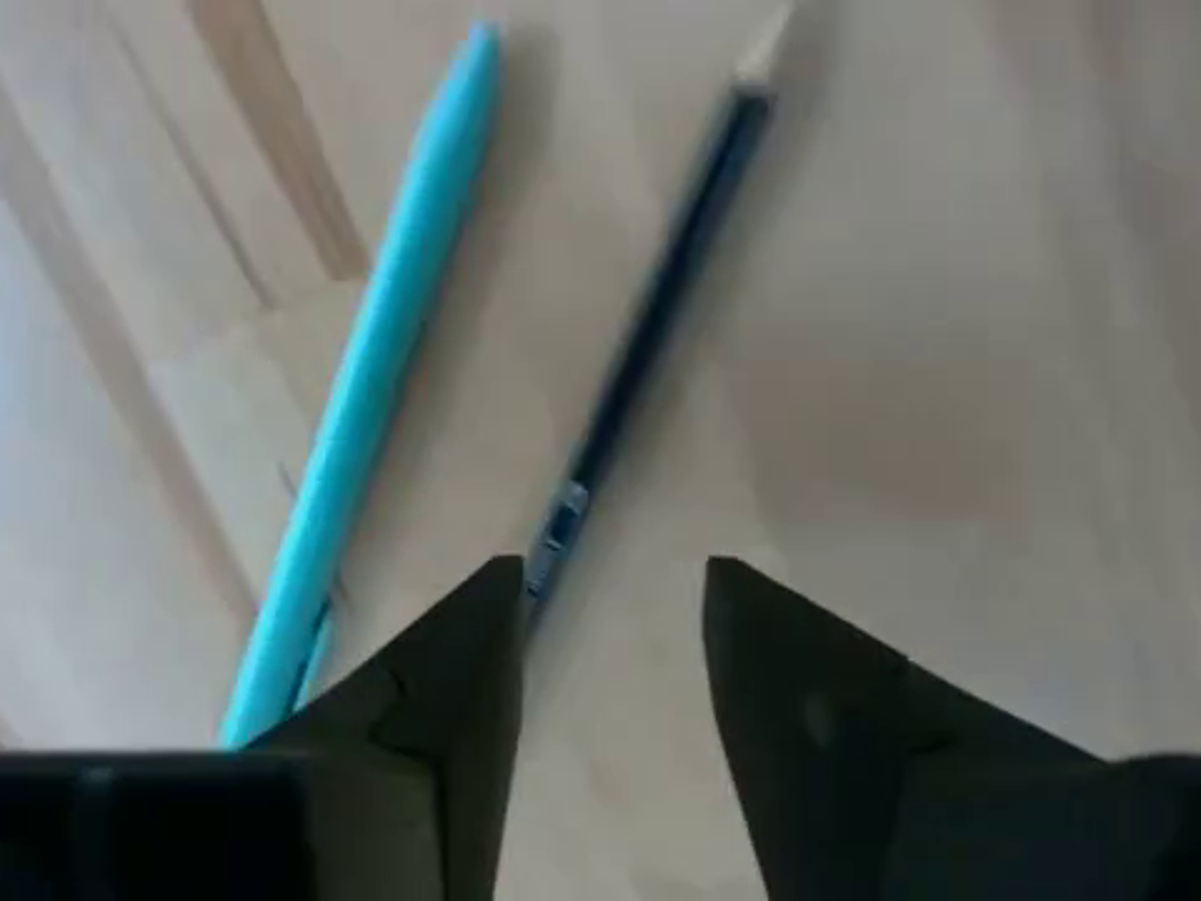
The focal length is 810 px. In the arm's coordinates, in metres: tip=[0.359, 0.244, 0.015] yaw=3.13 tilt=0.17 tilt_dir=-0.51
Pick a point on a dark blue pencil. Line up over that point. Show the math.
Dark blue pencil: pixel (744, 116)
Spot straight below the gripper: (637, 537)
Gap right in the picture ≈ 0.013 m
Gap up in the picture ≈ 0.063 m
Picture right, in the arm's axes = (cos(yaw), sin(yaw)) = (cos(3.13), sin(3.13)) = (-1.000, 0.012)
Picture up, in the arm's axes = (-sin(yaw), cos(yaw)) = (-0.012, -1.000)
Move = gap right × picture right + gap up × picture up = 0.013 × (-1.000, 0.012) + 0.063 × (-0.012, -1.000) = (-0.014, -0.063) m
Target = tip + move = (0.359, 0.244) + (-0.014, -0.063) = (0.345, 0.181) m
Length of the move = √((-0.014)² + (-0.063)²) = 0.065 m
Already lined up (within 0.02 m)? 0.065 ≥ 0.02, so no
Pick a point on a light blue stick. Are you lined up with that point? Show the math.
Light blue stick: pixel (451, 141)
Spot straight below the gripper: (637, 537)
Gap right in the picture ≈ -0.027 m
Gap up in the picture ≈ 0.060 m
Picture right, in the arm's axes = (cos(yaw), sin(yaw)) = (cos(3.13), sin(3.13)) = (-1.000, 0.012)
Picture up, in the arm's axes = (-sin(yaw), cos(yaw)) = (-0.012, -1.000)
Move = gap right × picture right + gap up × picture up = -0.027 × (-1.000, 0.012) + 0.060 × (-0.012, -1.000) = (0.026, -0.060) m
Target = tip + move = (0.359, 0.244) + (0.026, -0.060) = (0.385, 0.184) m
Length of the move = √(0.026² + (-0.060)²) = 0.065 m
Lined up (within 0.02 m)? 0.065 ≥ 0.02, so no
